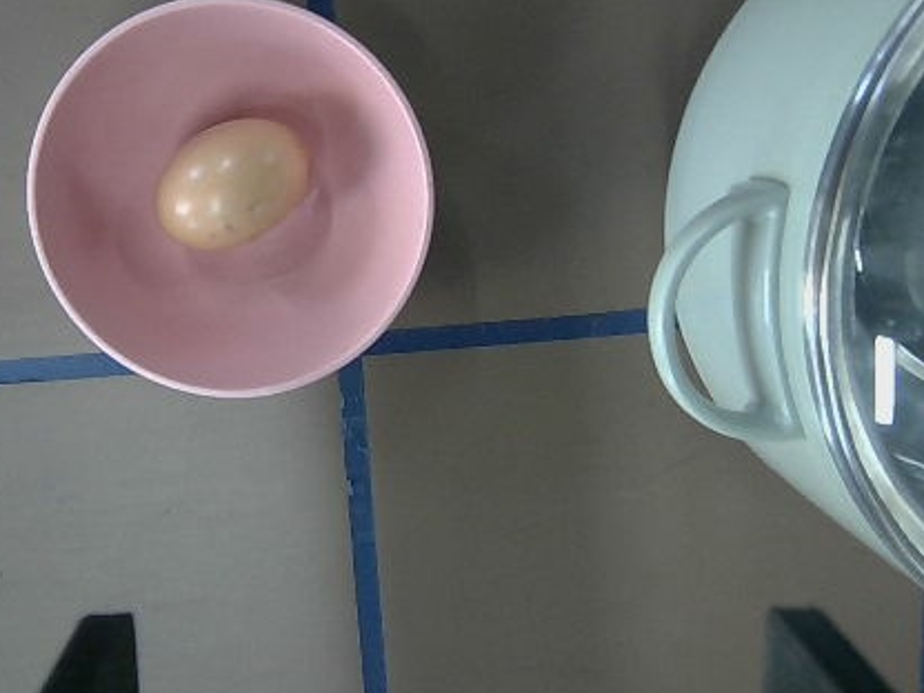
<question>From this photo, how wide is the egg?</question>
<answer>5.6 centimetres</answer>
